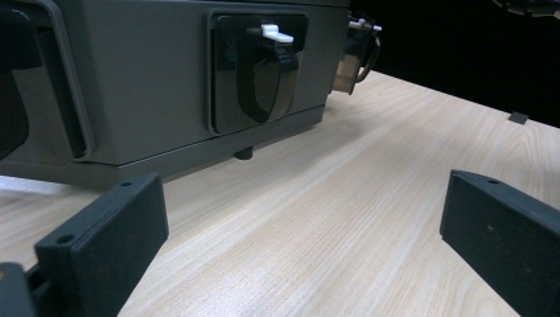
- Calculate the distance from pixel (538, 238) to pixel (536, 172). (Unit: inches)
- 11.9 inches.
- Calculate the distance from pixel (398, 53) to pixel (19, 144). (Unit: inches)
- 30.0 inches.
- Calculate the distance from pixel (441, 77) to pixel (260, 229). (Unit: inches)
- 26.2 inches.
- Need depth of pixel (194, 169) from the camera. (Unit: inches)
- 8.7 inches.
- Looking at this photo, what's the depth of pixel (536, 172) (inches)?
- 11.3 inches.
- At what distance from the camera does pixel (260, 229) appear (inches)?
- 7.1 inches.
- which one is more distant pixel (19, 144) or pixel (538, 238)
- Pixel (19, 144).
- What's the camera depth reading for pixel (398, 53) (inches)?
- 28.2 inches.
